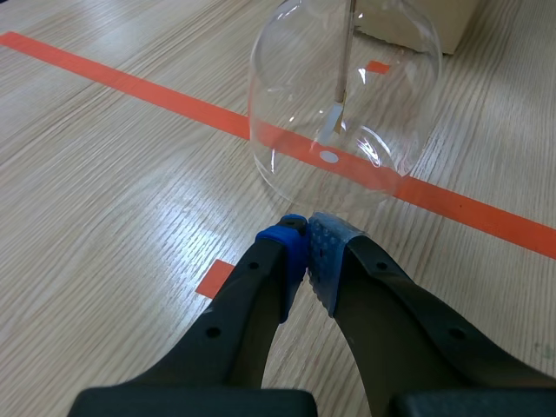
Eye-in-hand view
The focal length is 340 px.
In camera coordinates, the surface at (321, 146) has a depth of 22.1 cm.
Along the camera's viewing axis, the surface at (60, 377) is 14.3 cm out.
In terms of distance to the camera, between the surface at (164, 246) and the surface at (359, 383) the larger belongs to the surface at (164, 246).
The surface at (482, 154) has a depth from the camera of 21.6 cm.
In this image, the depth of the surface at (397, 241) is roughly 18.0 cm.
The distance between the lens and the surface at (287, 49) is 28.8 cm.
